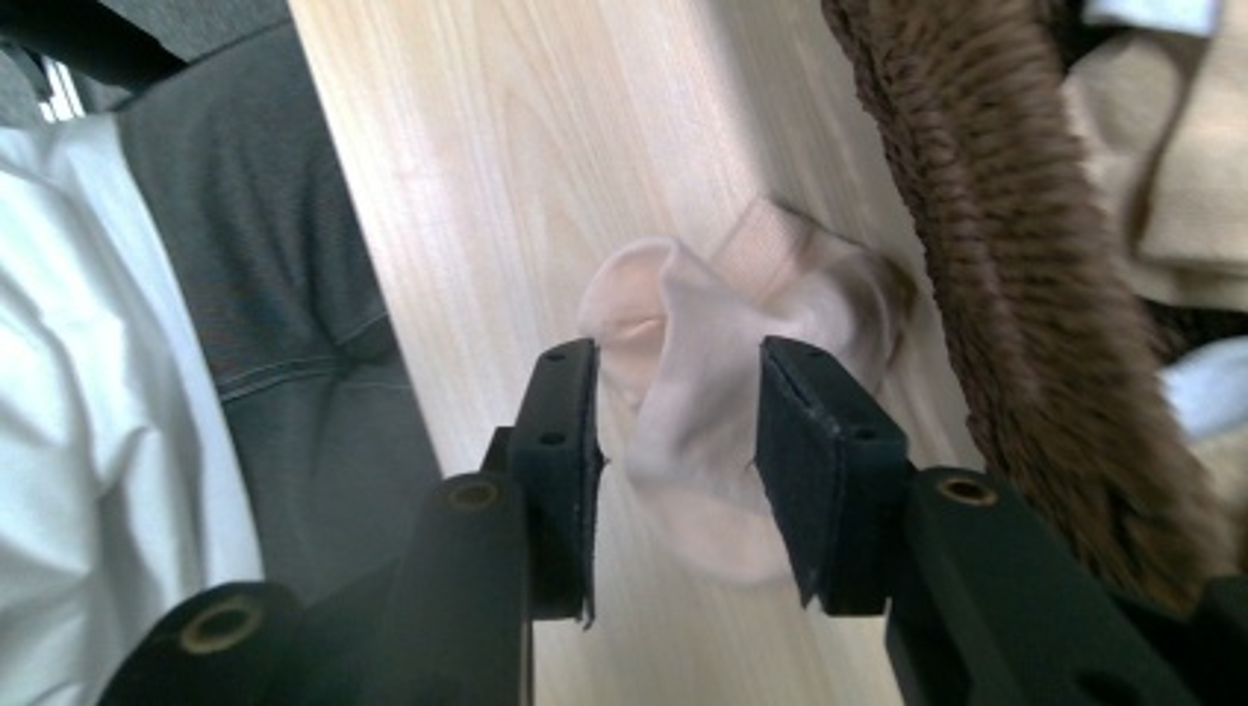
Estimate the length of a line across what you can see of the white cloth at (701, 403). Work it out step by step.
Actual size ≈ 10.4 cm
Endpoints: (651, 512), (790, 213)
Apparent size = √((790 − 651)² + (512 − 213)²) = 330 px
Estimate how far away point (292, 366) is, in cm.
35.5
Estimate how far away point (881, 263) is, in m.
0.189
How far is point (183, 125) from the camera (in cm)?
33.5
